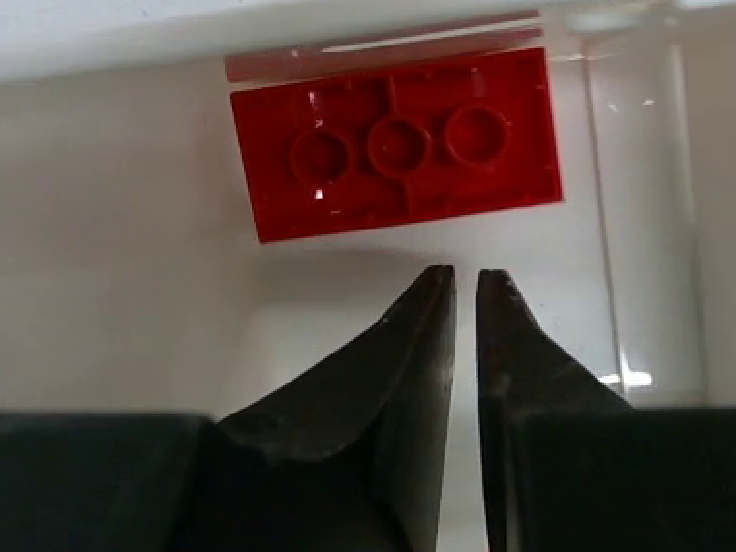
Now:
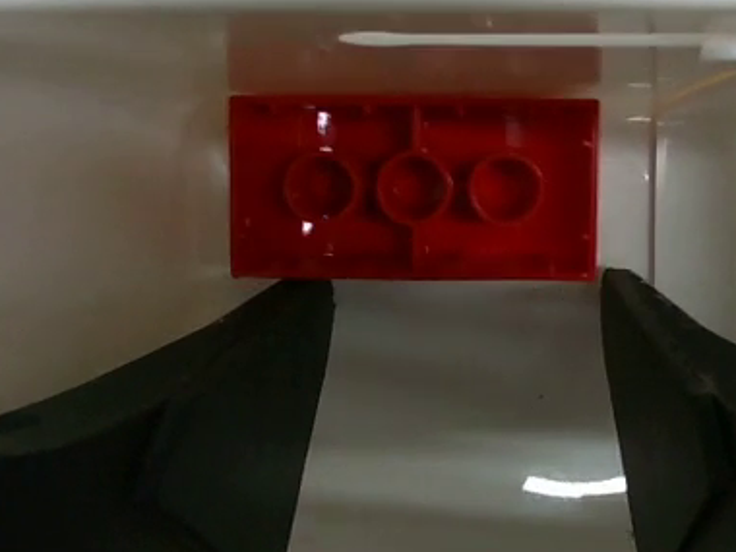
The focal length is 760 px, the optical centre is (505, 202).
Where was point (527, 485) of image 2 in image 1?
hidden
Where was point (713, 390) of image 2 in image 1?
on the gripper
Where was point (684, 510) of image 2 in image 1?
on the gripper
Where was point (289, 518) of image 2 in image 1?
on the gripper
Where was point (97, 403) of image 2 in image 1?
on the gripper
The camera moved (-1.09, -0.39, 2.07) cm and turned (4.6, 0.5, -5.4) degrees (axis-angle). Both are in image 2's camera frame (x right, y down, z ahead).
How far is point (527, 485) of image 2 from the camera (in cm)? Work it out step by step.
Same point in image 1: hidden, so can't triangulate
Estimated depth ~ 15.9 cm
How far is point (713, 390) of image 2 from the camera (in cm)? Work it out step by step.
Same point in image 1: it moves with the camera, so can't triangulate
Estimated depth ~ 8.6 cm
